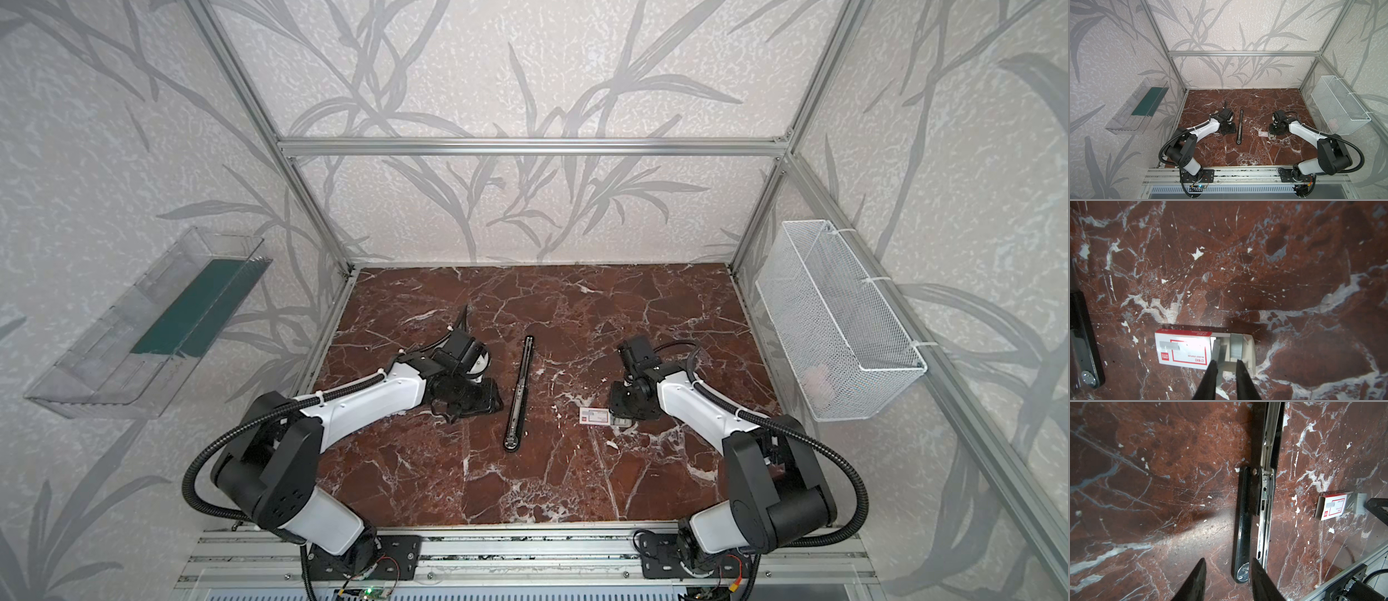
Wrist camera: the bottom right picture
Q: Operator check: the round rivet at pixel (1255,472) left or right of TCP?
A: right
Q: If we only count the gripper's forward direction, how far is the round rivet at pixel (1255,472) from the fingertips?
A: 4.8 centimetres
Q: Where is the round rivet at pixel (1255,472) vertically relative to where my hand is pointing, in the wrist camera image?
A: up: 6.2 centimetres
